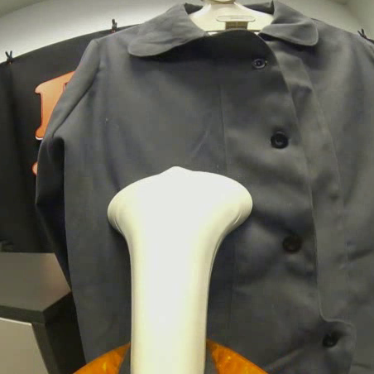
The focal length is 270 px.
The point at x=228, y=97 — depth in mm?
239
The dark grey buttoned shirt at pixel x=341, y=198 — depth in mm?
208
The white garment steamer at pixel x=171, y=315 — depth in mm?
104
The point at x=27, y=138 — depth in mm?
947
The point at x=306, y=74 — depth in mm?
238
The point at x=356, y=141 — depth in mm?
220
